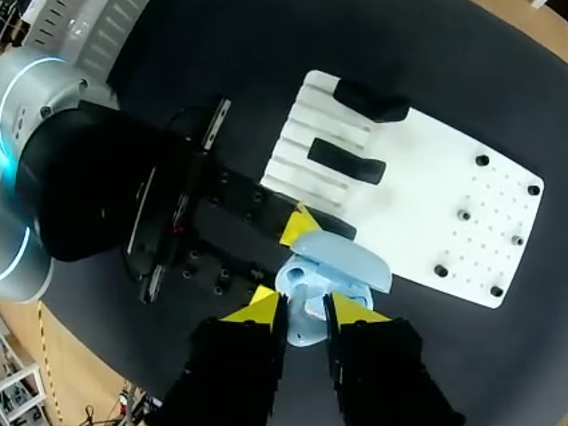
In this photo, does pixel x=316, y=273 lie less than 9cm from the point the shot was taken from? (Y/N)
N.
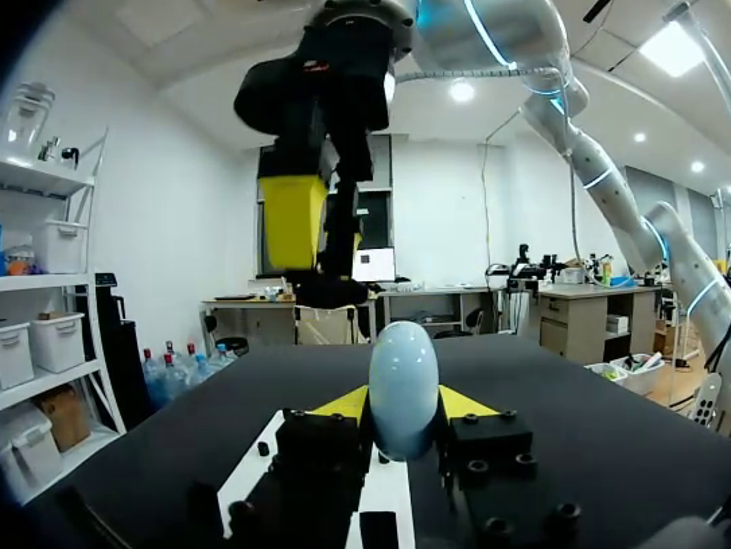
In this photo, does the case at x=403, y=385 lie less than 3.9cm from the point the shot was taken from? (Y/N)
N.
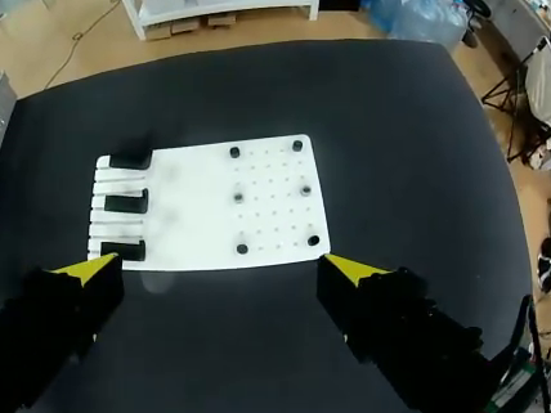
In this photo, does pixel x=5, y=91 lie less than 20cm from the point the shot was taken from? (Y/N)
N.
